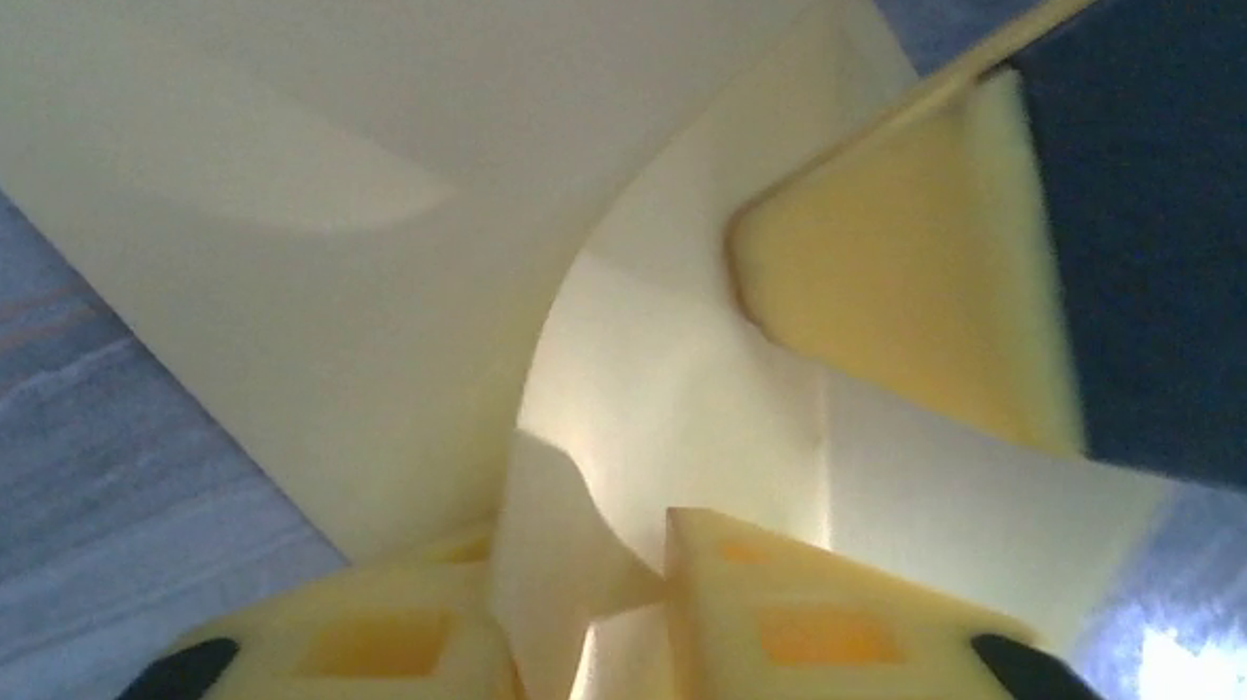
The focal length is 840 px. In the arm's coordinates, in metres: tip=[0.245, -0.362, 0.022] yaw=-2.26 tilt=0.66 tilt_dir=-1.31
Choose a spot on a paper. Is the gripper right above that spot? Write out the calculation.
Paper: pixel (319, 9)
Where the gripper would land: (589, 551)
Gap right in the image ≈ -0.031 m
Gap up in the image ≈ 0.059 m
Image right, in the arm's axes = (cos(yaw), sin(yaw)) = (cos(-2.26), sin(-2.26)) = (-0.636, -0.772)
Image up, in the arm's axes = (-sin(yaw), cos(yaw)) = (0.772, -0.636)
Move = gap right * image right + gap up * image up = -0.031 * (-0.636, -0.772) + 0.059 * (0.772, -0.636) = (0.065, -0.014) m
New position = tip + move = (0.245, -0.362) + (0.065, -0.014) = (0.310, -0.376) m
Distance to move = sqrt(0.065^2 + (-0.014)^2) = 0.066 m
Lined up (within 0.02 m)? 0.066 >= 0.02, so no
